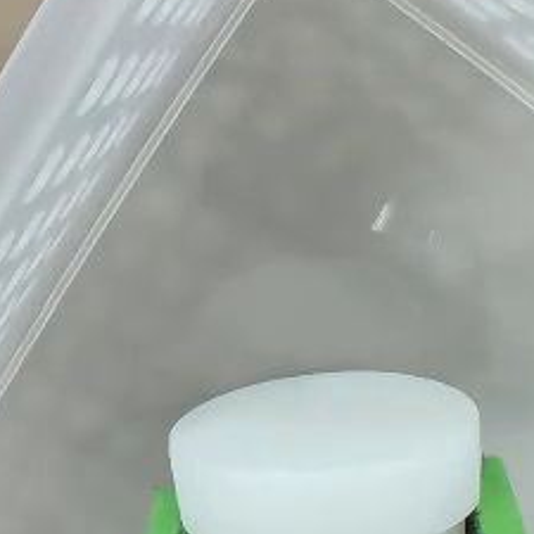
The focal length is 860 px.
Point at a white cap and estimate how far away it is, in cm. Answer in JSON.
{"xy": [345, 463], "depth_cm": 12.0}
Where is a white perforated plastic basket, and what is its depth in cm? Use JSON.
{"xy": [371, 89], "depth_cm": 15.4}
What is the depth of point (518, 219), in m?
0.163
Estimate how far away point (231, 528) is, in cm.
12.2
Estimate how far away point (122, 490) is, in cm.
17.9
